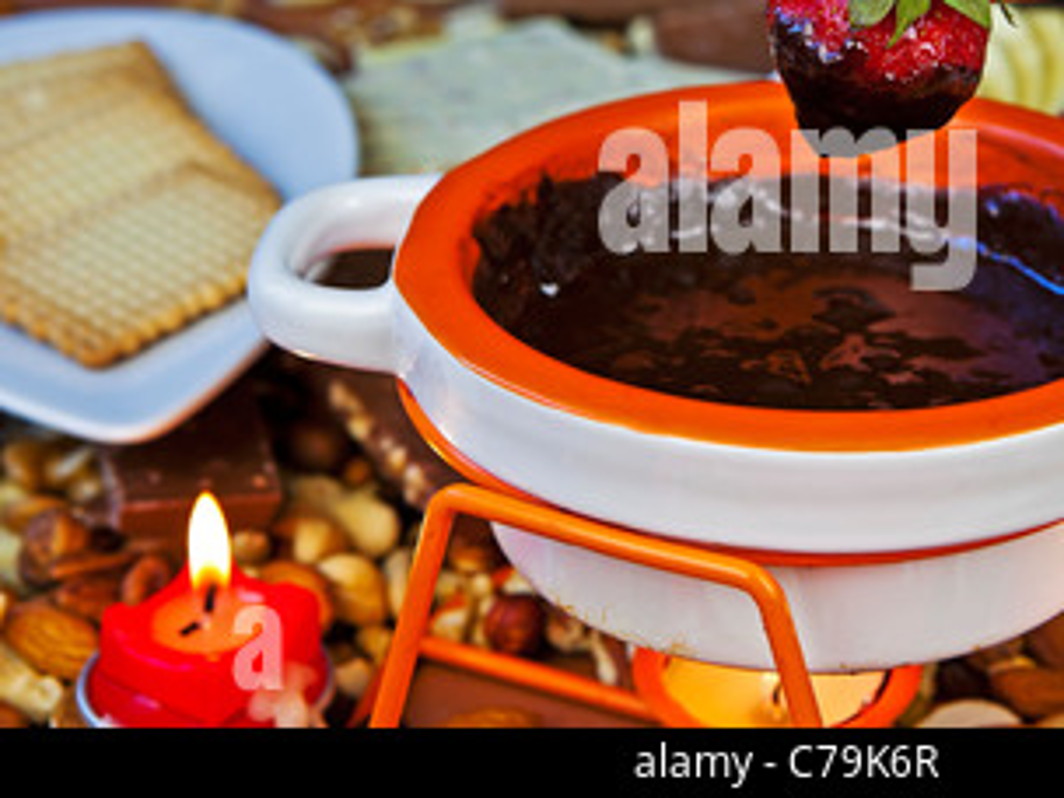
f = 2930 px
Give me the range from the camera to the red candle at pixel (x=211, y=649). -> The depth is 44.3 centimeters.
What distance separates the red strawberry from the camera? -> Estimated at 40.5 centimeters.
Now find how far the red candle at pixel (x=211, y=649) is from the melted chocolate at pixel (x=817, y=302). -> That's roughly 10.6 centimeters.
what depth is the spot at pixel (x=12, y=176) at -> 57.1 centimeters from the camera.
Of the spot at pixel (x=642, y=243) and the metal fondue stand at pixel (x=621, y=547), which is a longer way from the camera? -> I think the spot at pixel (x=642, y=243).
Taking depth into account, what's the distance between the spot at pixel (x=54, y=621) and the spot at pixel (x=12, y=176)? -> It comes to 12.2 centimeters.
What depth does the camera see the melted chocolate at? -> Looks like 44.3 centimeters.
